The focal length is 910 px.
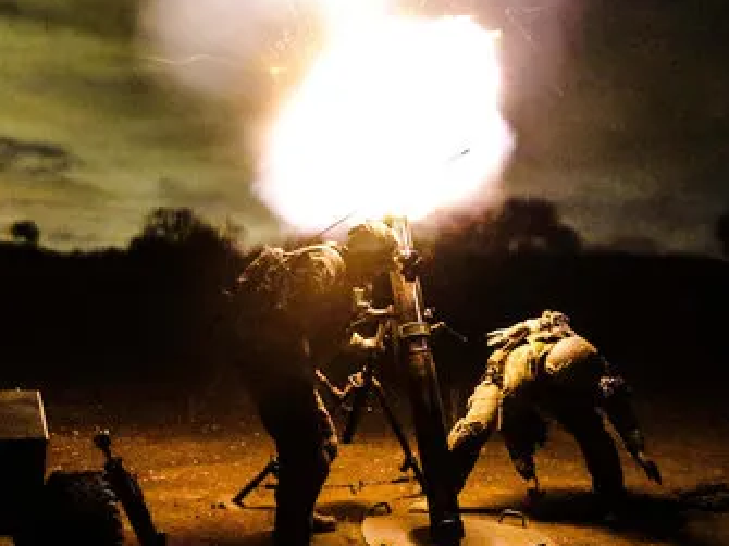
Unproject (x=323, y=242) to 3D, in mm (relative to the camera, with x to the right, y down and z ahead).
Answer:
(-378, -270, 8214)

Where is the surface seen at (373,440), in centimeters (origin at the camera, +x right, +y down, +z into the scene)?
(13, 263, 1414)

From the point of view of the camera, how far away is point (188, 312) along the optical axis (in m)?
28.5

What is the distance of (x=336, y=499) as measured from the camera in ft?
33.8

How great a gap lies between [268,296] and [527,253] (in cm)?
3797

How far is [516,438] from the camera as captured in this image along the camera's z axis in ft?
31.4

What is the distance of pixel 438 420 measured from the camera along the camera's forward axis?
26.3 feet

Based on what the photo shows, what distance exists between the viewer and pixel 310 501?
7.62 metres

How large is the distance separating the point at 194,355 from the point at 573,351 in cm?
1565

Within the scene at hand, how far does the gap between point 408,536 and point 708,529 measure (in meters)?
3.08

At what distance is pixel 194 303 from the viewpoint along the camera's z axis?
29497mm

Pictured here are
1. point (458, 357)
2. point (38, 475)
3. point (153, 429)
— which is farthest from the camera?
point (458, 357)

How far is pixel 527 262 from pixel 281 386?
3607cm

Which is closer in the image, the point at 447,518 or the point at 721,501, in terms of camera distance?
the point at 447,518

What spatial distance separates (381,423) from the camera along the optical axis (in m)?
15.8

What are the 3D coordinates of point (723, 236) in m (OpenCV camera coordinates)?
(19.13, -1.92, 49.90)

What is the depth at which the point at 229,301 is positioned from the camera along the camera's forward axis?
785 centimetres

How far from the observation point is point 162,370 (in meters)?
21.1

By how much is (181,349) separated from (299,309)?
56.5 feet

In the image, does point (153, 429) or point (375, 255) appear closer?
point (375, 255)

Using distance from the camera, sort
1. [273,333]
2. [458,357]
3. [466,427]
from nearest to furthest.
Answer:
[273,333], [466,427], [458,357]

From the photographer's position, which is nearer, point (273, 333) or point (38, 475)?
point (38, 475)

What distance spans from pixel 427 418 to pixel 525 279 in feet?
103
